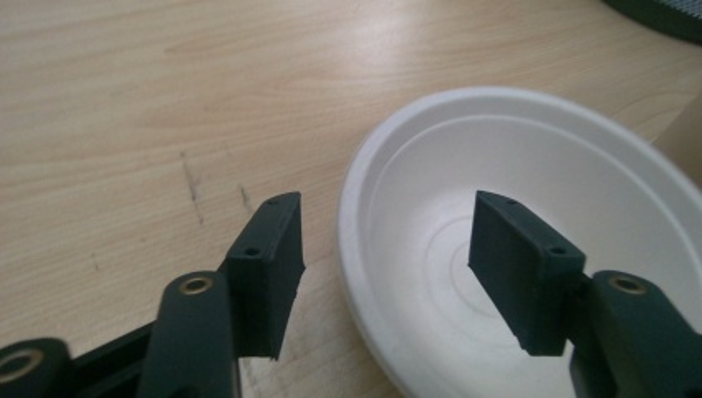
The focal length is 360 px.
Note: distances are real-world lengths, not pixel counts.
The estimated distance from the spot at column 423, row 121 to the spot at column 75, row 20 is 23 centimetres.
The depth of the spot at column 499, row 237 is 9 centimetres.
The camera is separated from the spot at column 525, row 158 by 16 centimetres.
The straight-line distance between the spot at column 620, row 78 and the spot at column 189, row 247 is 28 centimetres.
